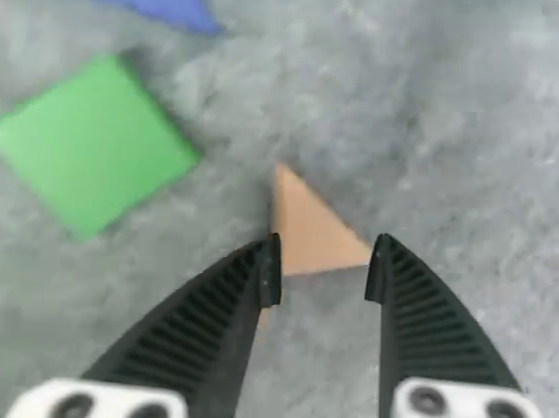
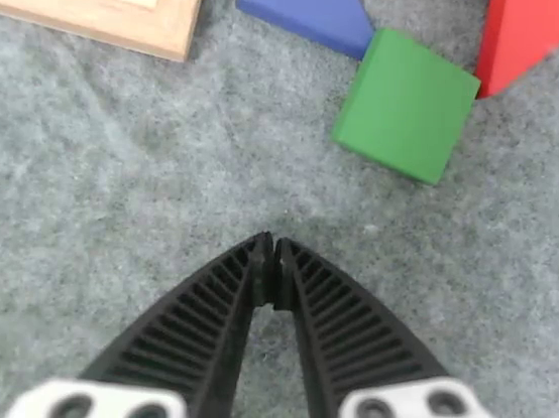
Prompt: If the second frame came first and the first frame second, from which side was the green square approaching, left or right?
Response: Right

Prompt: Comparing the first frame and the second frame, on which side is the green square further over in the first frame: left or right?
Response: Left

